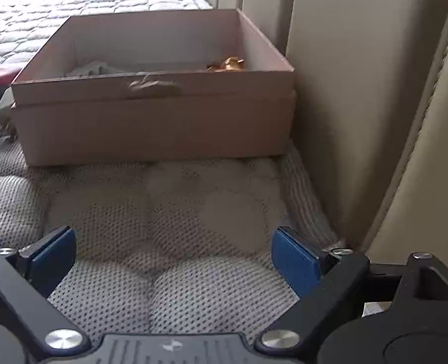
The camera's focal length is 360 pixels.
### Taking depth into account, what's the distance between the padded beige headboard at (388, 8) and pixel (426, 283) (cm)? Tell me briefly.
13.3 cm or so.

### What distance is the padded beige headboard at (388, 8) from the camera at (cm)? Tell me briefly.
Roughly 15.4 cm from the viewpoint.

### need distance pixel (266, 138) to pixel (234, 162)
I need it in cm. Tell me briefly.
3.0 cm or so.

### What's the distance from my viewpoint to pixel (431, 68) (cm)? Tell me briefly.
It's about 13.6 cm away.

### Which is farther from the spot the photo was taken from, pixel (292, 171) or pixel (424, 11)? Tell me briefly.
I think pixel (292, 171).

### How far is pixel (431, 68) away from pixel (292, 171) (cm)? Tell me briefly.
14.5 cm or so.

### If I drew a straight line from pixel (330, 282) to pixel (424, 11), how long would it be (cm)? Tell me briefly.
About 12.3 cm apart.

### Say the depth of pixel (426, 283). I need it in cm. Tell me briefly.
It's roughly 8.4 cm from the lens.

